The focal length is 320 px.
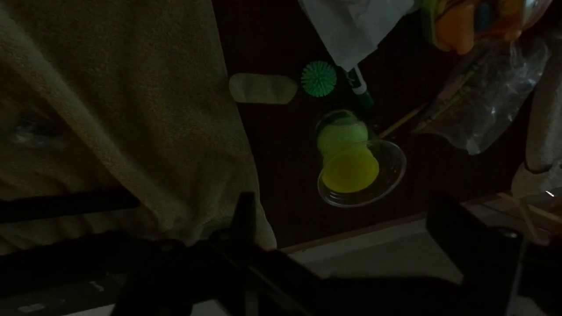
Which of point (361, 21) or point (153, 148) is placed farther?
point (153, 148)

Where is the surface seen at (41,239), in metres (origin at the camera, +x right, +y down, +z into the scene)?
(-0.322, 0.106, 0.429)

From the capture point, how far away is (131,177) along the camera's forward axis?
0.375 m

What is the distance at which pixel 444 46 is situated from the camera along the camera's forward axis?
0.331 meters

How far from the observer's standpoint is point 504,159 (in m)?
0.531

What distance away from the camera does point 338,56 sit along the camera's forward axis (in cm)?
32.6

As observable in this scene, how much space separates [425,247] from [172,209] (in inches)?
63.25

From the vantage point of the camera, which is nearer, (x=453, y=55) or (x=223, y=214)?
(x=453, y=55)

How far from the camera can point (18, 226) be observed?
408 mm

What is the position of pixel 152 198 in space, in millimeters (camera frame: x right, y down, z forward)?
(-166, 49, 410)

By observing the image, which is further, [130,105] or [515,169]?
[515,169]

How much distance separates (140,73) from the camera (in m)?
0.318

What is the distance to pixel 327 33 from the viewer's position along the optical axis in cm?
31.5

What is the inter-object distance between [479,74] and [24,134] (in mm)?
510

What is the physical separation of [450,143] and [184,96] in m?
0.383

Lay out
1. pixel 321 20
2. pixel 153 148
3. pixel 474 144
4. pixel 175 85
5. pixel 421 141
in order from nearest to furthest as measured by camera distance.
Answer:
pixel 321 20, pixel 175 85, pixel 153 148, pixel 474 144, pixel 421 141

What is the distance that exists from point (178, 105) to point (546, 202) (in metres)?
1.711

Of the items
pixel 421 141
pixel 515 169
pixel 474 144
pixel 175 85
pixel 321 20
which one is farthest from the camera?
pixel 515 169

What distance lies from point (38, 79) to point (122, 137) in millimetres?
94

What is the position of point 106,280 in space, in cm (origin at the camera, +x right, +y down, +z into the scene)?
(-22.7, 15.4, 41.3)

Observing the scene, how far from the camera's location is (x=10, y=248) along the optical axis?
429 mm

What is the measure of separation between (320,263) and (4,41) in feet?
5.615

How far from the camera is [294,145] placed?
0.430m
